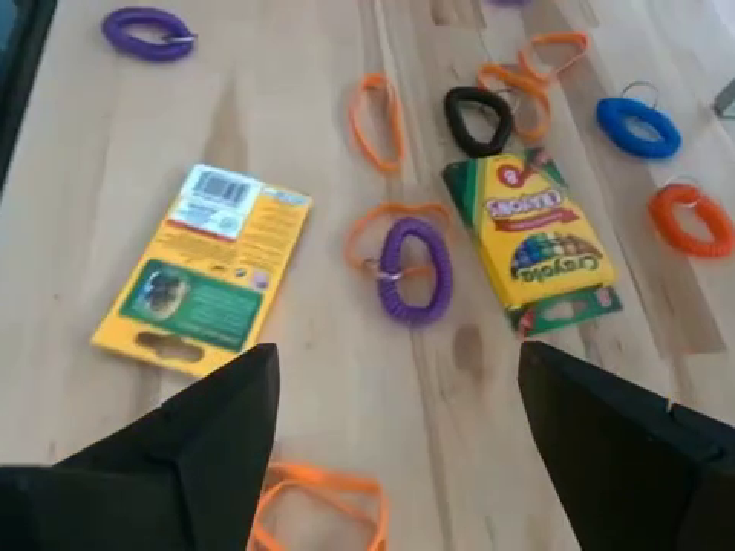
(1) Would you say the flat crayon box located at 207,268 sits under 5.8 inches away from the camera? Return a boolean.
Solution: false
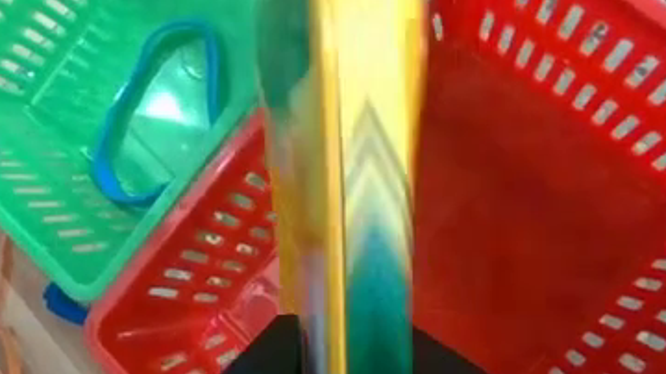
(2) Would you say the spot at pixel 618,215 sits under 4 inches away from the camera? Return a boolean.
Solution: false
